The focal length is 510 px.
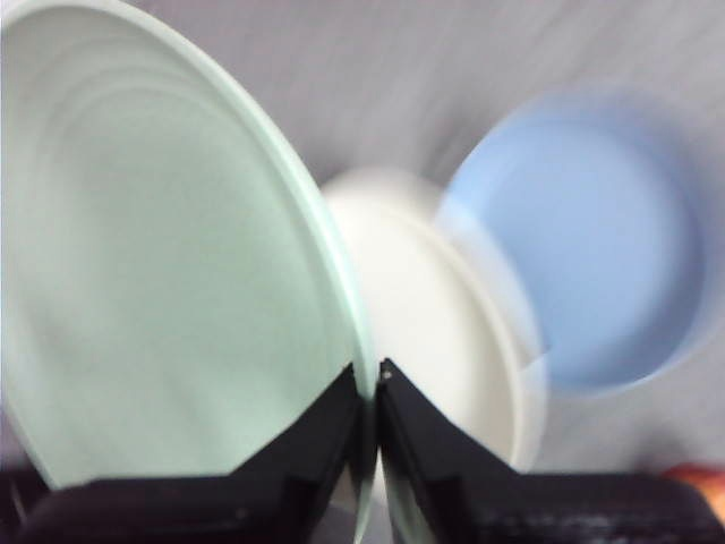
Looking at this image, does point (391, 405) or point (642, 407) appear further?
point (642, 407)

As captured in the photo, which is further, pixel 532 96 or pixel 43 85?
pixel 532 96

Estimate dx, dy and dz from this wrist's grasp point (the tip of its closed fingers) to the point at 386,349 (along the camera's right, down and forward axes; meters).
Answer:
(0.009, 0.021, 0.216)

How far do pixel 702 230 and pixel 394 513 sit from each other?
0.298 meters

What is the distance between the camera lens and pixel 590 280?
0.367m

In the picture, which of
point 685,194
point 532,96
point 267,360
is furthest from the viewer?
point 532,96

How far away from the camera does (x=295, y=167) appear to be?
0.374 ft

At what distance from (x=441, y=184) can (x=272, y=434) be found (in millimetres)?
320

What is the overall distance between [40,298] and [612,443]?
0.419 metres

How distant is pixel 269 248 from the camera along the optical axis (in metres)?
0.142

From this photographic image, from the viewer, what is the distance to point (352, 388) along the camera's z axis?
0.367 feet

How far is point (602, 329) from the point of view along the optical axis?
366 millimetres

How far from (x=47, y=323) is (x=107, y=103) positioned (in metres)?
0.100

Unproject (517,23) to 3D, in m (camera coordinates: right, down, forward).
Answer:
(0.121, -0.207, 0.429)

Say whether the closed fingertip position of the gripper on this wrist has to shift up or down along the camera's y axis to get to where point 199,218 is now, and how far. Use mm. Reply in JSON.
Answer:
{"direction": "up", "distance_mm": 46}

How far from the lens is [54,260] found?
7.54 inches

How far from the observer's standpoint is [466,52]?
46.1cm

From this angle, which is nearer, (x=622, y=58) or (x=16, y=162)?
(x=16, y=162)

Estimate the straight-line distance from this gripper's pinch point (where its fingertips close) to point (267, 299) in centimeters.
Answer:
4.7

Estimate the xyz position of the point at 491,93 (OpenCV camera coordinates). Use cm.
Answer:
(10.4, -15.5, 44.7)

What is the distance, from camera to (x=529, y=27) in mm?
423

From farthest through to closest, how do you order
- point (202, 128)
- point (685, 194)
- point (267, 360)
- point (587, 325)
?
point (587, 325)
point (685, 194)
point (267, 360)
point (202, 128)

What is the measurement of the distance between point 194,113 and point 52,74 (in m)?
0.053

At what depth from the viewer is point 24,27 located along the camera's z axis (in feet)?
0.473

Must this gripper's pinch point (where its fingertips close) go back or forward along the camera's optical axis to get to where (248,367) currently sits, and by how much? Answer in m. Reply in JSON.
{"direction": "forward", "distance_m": 0.043}

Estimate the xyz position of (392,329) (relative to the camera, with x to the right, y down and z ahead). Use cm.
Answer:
(1.4, 3.6, 32.9)

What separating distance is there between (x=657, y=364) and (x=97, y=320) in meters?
0.320
